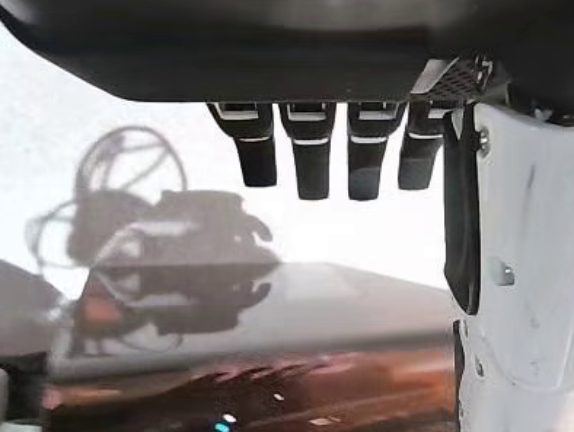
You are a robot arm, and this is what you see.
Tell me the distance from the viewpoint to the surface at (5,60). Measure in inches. I'd estimate 19 inches.
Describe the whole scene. A black robot hand or gripper hangs across the top, with four dark fingers pointing down and a white part on the right. Below it is a shiny, dark brownish surface with reflections, against a very bright white background. On the left there is a blurry grey shape with thin curved loops.
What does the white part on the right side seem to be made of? Smooth hard plastic or painted metal
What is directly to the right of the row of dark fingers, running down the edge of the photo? A white upright part with black edging
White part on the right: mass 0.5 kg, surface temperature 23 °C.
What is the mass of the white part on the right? 0.5 kg
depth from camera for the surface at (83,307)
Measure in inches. Depth: 18 inches.
